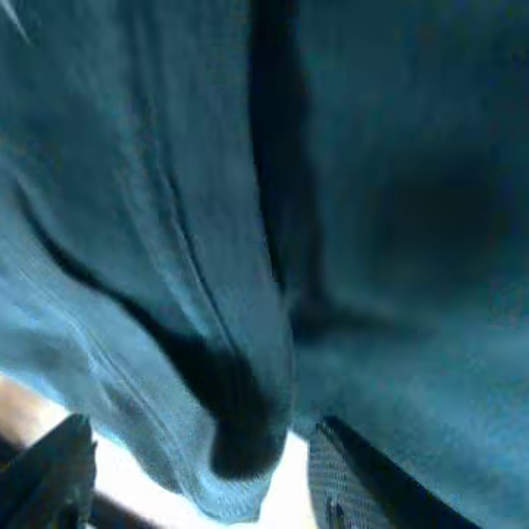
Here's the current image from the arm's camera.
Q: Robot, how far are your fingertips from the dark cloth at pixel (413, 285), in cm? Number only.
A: 5.3
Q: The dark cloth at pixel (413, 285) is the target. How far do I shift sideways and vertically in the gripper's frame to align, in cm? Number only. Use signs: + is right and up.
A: [4.3, 2.7]
